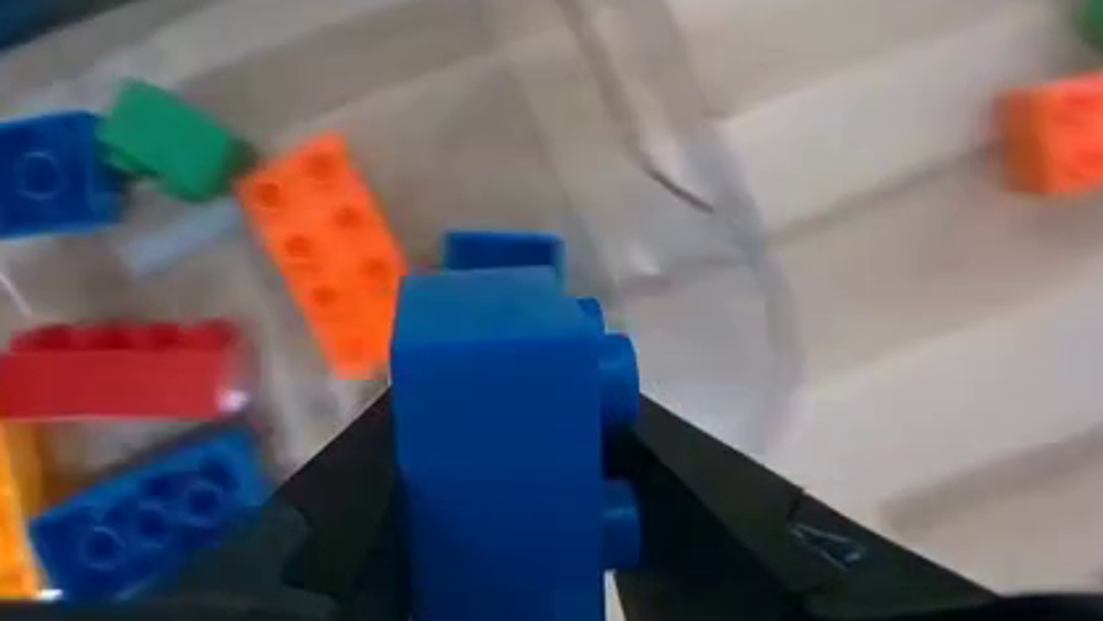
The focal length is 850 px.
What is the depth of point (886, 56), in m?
0.26
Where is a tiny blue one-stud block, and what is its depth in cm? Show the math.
Location: (48, 182)
Opposite edges: (37, 115), (57, 232)
Size in pixels = √((57 - 37)² + (232 - 115)²) = 119 px
Actual size ≈ 3.2 cm
Depth = focal length × actual size / size in pixels = 850 × 3.2 / 119 = 22.9 cm
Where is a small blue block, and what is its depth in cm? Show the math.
Location: (472, 250)
Opposite edges: (443, 247), (560, 255)
Size in pixels = √((560 - 443)² + (255 - 247)²) = 117 px
Actual size ≈ 3.3 cm
Depth = focal length × actual size / size in pixels = 850 × 3.3 / 117 = 24.0 cm
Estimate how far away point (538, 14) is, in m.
0.26
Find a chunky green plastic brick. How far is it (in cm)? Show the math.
Location: (163, 142)
Opposite edges: (158, 179), (193, 109)
Size in pixels = √((193 - 158)² + (179 - 109)²) = 78 px
Actual size ≈ 2.0 cm
Depth = focal length × actual size / size in pixels = 850 × 2.0 / 78 = 21.8 cm
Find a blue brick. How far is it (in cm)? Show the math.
Location: (119, 538)
Opposite edges: (44, 571), (262, 474)
Size in pixels = √((262 - 44)² + (571 - 474)²) = 239 px
Actual size ≈ 6.7 cm
Depth = focal length × actual size / size in pixels = 850 × 6.7 / 239 = 23.8 cm
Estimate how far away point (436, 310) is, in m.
0.09
